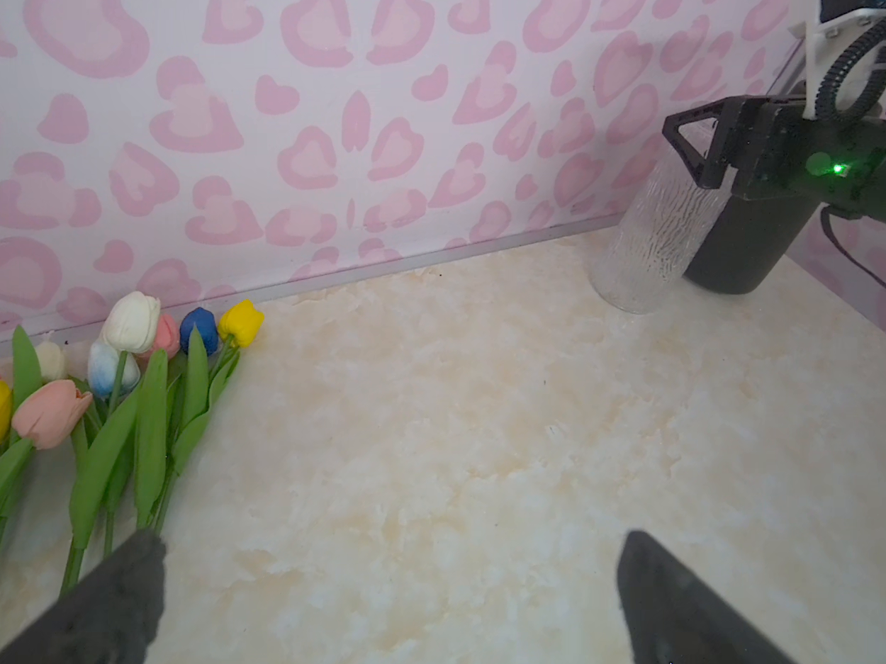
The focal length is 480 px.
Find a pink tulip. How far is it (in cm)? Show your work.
Location: (46, 417)
Edges: (29, 396), (73, 427)
Size in the image = sqrt((73 - 29)^2 + (427 - 396)^2) = 54 px
Actual size ≈ 3.5 cm
Depth = focal length * actual size / size in the image = 480 * 3.5 / 54 = 31.1 cm
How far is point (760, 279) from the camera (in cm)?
55.9
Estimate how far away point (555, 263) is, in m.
0.579
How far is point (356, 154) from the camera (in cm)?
46.3
